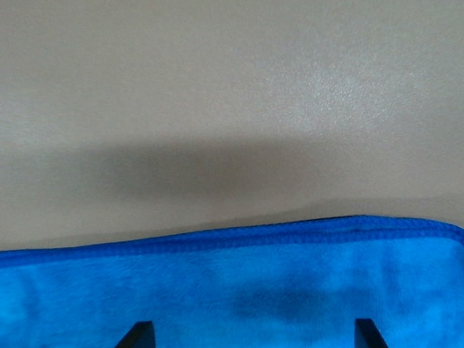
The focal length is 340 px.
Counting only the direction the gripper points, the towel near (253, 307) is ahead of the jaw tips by 2.3 centimeters.
